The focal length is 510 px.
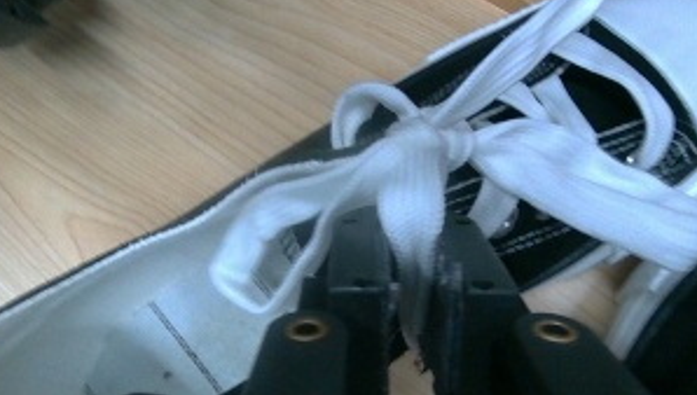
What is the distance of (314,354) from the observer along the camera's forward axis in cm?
6.5

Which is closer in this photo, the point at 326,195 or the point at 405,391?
the point at 326,195

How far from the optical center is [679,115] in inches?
5.68

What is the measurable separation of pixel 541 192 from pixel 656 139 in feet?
0.195

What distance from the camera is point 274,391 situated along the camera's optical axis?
0.059m

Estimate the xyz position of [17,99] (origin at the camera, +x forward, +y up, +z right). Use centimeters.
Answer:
(21.3, 4.1, -13.7)

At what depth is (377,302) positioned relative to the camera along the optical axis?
2.93 inches

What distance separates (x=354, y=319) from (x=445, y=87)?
0.097 metres

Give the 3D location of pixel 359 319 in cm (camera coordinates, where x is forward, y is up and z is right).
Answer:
(7.5, -1.8, 0.2)

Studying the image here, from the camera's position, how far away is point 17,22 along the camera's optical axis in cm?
18.2

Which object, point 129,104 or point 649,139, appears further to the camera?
point 129,104

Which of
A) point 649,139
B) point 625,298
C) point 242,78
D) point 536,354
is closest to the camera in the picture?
point 536,354

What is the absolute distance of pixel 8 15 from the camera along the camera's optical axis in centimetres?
18.0

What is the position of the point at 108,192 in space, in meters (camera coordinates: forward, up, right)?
(0.194, 0.002, -0.091)

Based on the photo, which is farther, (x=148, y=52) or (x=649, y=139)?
(x=148, y=52)

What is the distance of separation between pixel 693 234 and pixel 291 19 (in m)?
0.174

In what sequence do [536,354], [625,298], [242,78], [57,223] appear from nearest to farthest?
[536,354] < [625,298] < [57,223] < [242,78]

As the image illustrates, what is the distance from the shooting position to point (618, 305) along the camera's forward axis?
164mm

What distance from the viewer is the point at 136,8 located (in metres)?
0.228

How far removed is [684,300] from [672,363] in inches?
0.70

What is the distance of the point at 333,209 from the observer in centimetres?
10.1

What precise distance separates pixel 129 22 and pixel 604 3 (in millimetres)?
187

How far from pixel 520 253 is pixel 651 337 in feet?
0.130
